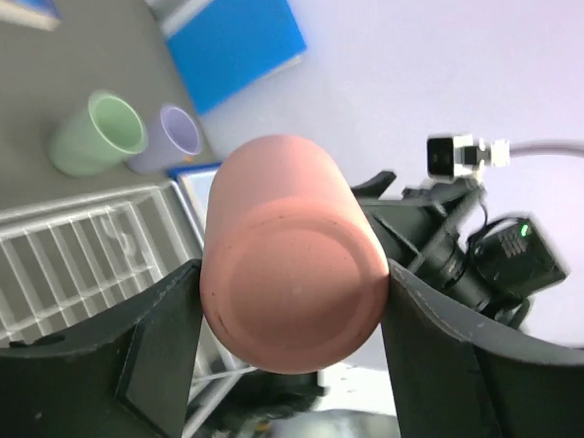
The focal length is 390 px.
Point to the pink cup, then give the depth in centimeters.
(288, 276), 12 centimeters

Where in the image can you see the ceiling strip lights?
can't see any ceiling strip lights

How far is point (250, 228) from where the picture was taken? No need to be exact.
about 11 centimeters

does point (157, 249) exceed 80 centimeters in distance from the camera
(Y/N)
N

